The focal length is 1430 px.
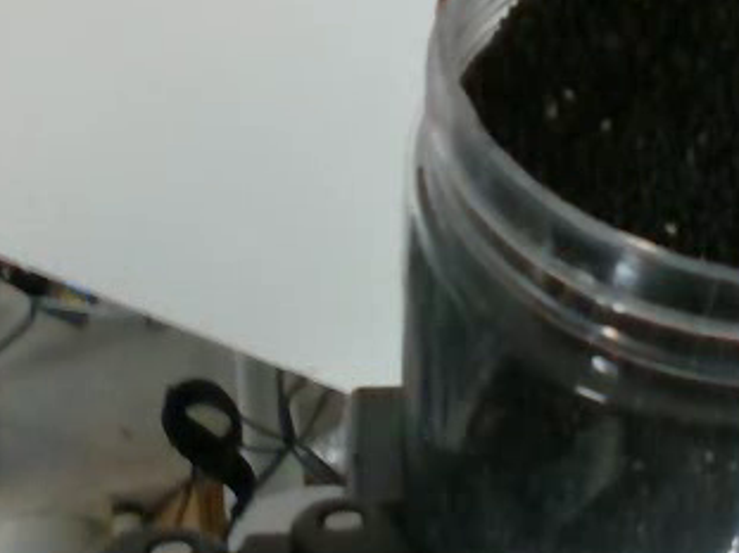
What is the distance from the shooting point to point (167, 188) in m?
0.403

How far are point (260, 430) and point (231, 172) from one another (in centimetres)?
49.4

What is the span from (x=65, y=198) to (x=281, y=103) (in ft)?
0.231

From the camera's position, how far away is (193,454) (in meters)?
0.810

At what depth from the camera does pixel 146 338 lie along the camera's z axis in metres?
1.559

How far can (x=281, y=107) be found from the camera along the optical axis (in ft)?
1.244

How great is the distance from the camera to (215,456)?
810 millimetres

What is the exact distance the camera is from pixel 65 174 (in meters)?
0.392

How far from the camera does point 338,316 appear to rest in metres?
0.476

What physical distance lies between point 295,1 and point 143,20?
0.120 feet

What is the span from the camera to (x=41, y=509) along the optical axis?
6.334ft

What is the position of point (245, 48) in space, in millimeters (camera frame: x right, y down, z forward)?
(-31, -57, 358)

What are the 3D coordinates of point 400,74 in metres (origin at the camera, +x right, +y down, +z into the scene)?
(0.008, -0.053, 0.372)

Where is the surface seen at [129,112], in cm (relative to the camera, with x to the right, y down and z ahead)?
(-6.2, -4.3, 37.3)

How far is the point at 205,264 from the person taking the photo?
438mm
